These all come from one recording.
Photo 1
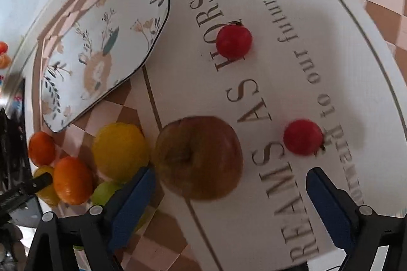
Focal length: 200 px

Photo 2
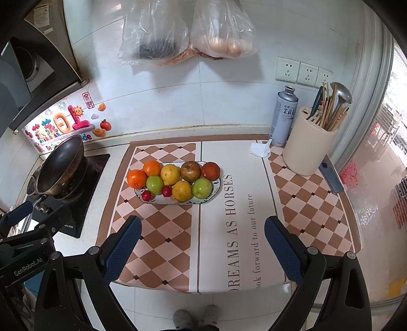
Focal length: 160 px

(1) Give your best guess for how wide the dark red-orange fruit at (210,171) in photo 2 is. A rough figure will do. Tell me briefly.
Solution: roughly 6 centimeters
